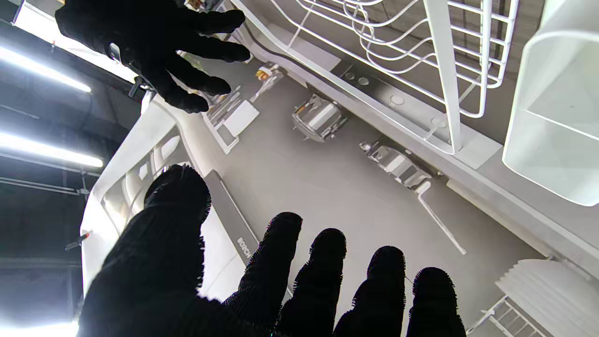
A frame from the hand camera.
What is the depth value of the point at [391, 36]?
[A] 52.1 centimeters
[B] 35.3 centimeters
B
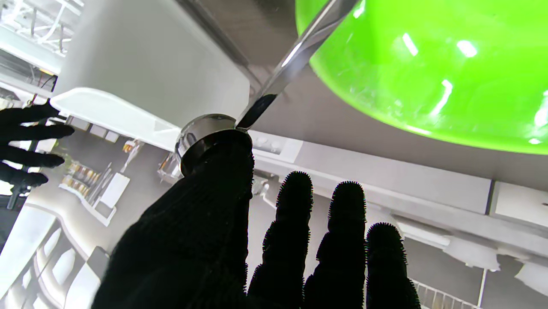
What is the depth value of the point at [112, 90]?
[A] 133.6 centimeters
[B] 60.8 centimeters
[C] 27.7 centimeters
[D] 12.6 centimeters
D
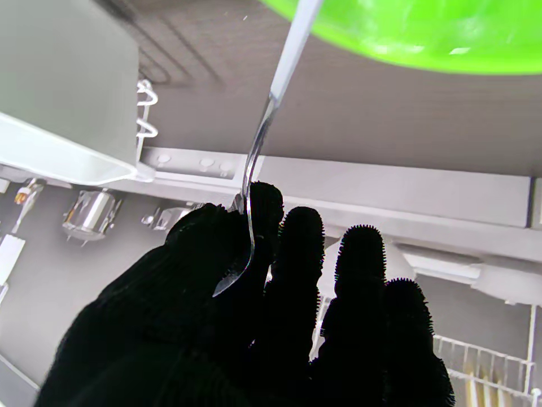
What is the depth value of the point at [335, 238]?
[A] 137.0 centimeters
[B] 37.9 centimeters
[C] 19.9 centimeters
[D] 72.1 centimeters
B
